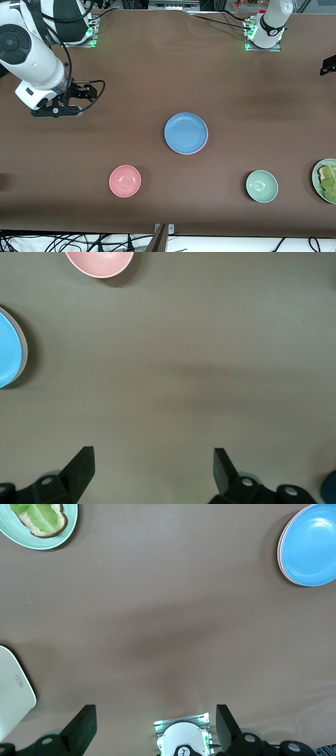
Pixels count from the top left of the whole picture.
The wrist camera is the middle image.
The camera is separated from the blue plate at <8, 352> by 0.459 m.
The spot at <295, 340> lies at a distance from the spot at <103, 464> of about 0.612 m.
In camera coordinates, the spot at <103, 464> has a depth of 0.575 m.
